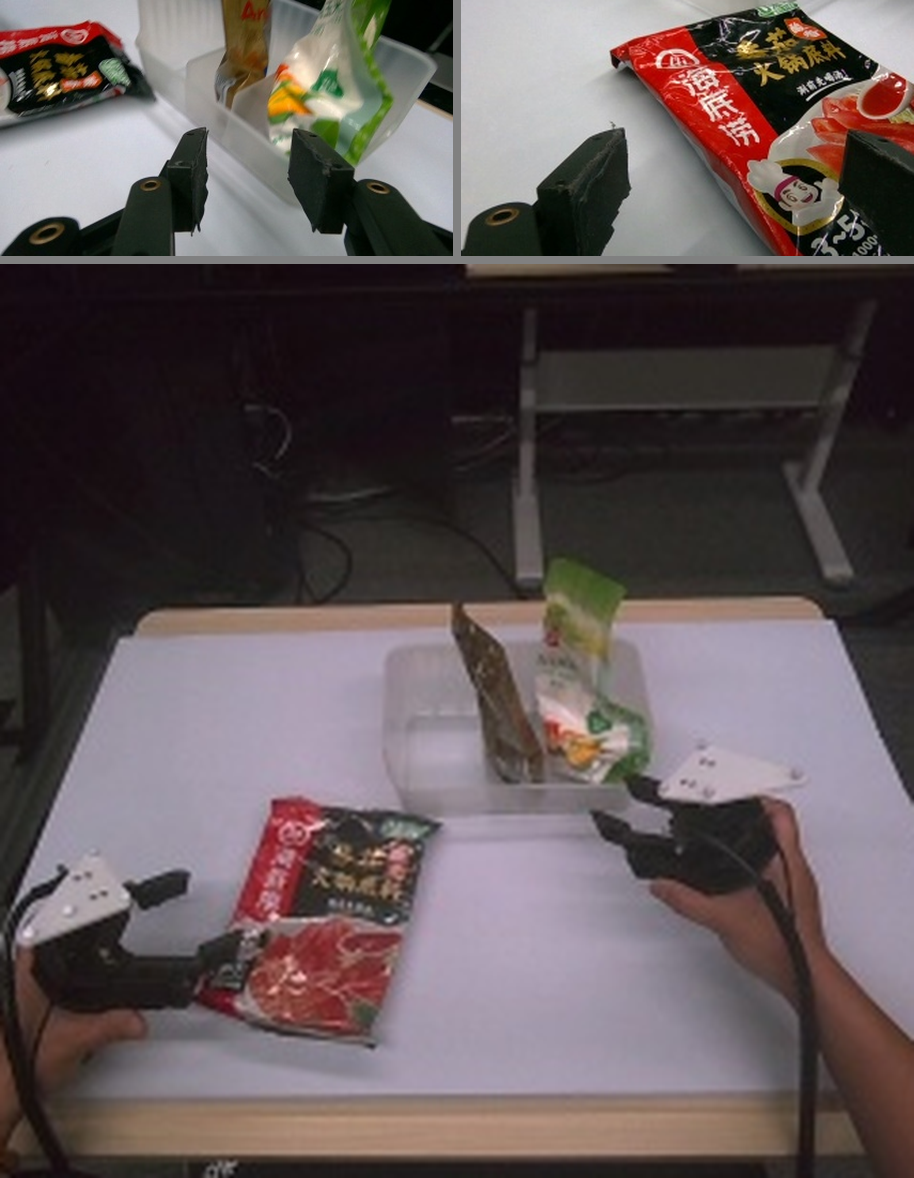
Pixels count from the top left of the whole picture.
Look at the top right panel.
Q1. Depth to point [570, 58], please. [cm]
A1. 23.7

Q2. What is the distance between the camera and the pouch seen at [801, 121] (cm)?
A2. 15.6

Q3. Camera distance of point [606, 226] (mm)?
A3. 78

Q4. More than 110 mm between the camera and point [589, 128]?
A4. yes

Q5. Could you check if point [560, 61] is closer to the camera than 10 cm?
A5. no

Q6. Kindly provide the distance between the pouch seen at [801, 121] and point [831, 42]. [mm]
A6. 80

